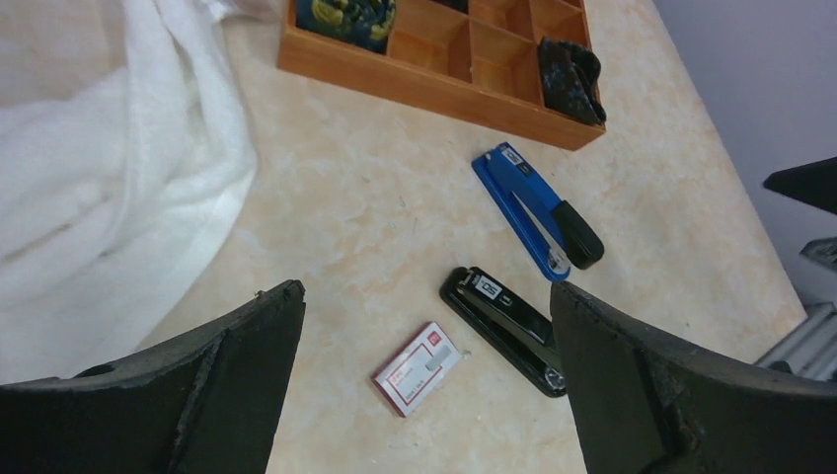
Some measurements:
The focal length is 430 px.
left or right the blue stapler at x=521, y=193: right
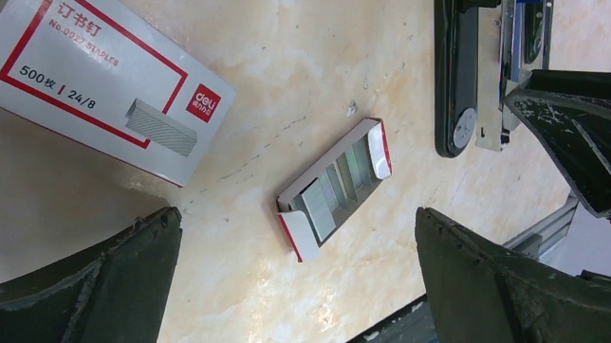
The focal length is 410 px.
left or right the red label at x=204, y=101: left
